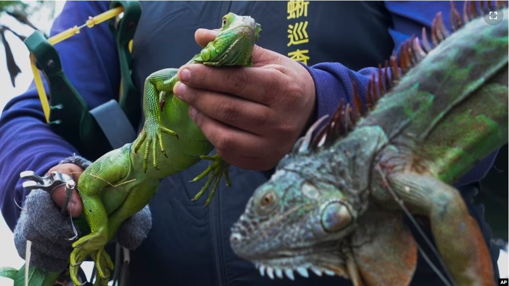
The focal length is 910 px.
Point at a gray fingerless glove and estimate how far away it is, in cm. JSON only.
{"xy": [62, 230], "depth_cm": 75.9}
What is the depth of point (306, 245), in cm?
50.8
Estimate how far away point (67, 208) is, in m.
0.755
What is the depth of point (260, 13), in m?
0.901
